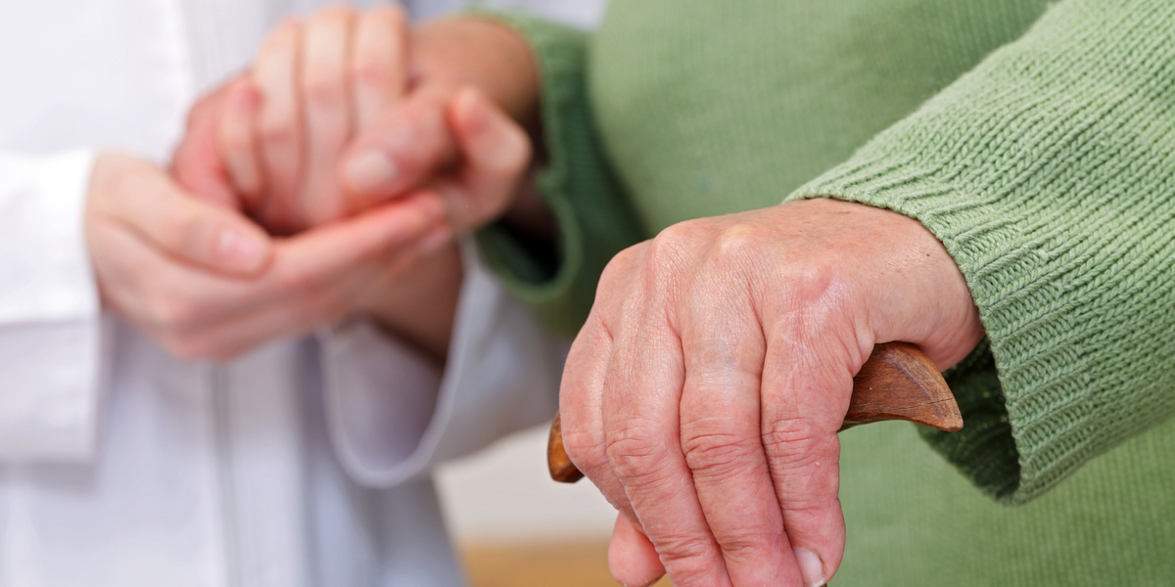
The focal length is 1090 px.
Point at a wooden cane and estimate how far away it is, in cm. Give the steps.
Location: (870, 399)
Edges: (546, 459), (945, 382)
Span in pixels = sqrt((945 - 546)**2 + (459 - 382)**2) = 406 px
Physical span ~ 12.0 cm
Depth = focal length * physical span / span in pixels = 1090 * 12.0 / 406 = 32.2 cm
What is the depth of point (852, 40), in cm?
44.5
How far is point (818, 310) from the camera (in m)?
0.316
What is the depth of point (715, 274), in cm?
32.6
